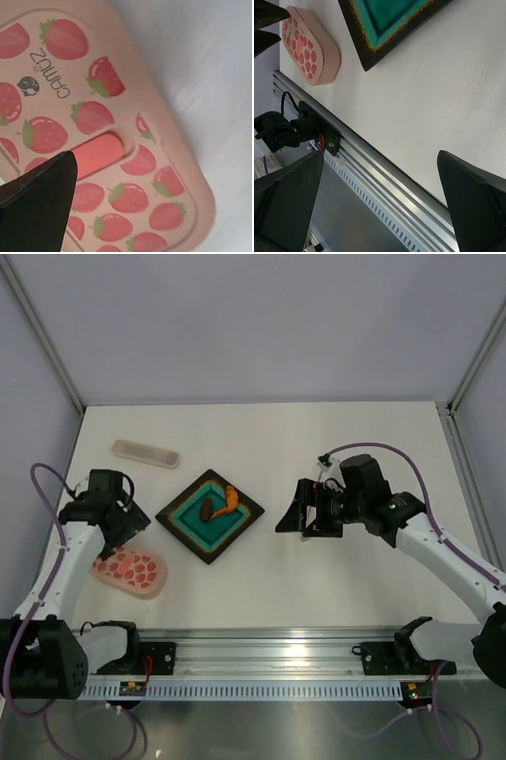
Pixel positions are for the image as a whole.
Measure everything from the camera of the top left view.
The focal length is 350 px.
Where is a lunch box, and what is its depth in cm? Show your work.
Pixel: (64, 106)
Endpoints: (1, 177), (158, 87)
Span in the image = sqrt((158 - 1)**2 + (177 - 87)**2) = 181 px
Actual span ~ 10.2 cm
Depth = focal length * actual span / span in the image = 350 * 10.2 / 181 = 19.7 cm
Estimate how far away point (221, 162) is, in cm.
26.8
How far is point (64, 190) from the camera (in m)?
0.135
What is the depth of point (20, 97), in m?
0.183
